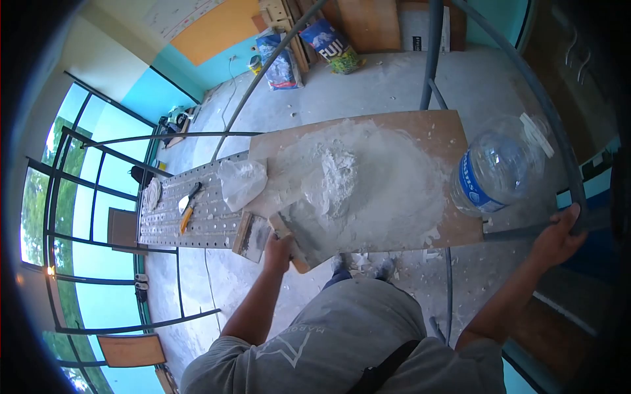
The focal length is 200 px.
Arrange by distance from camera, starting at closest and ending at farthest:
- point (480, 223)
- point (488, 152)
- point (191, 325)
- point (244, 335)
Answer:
point (488, 152)
point (244, 335)
point (480, 223)
point (191, 325)

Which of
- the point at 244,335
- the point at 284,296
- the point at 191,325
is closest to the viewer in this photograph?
the point at 244,335

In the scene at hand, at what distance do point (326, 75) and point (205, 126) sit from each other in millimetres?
1582

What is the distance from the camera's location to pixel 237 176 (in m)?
0.672

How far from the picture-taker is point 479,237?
0.430 m

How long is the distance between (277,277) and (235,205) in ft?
1.021

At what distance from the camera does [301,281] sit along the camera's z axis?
1.422m

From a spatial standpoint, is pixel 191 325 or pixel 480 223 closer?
pixel 480 223

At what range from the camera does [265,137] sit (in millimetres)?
714

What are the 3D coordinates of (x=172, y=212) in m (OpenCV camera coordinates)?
(-0.729, 0.067, 0.804)

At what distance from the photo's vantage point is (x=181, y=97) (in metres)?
2.010

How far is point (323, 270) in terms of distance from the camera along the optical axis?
4.536 ft

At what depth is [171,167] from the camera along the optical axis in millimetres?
2150

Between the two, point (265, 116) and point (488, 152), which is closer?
point (488, 152)

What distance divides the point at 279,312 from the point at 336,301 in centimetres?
135.5

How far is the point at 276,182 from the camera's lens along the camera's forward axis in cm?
65.7

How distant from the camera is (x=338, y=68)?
1.622m

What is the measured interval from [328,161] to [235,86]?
2.261 m

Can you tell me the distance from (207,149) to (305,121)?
1203 mm

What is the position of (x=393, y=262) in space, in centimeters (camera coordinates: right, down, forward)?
(50.2, 43.1, 125.2)

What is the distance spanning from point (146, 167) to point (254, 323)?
1.396m

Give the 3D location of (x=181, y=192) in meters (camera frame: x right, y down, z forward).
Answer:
(-0.677, -0.029, 0.820)
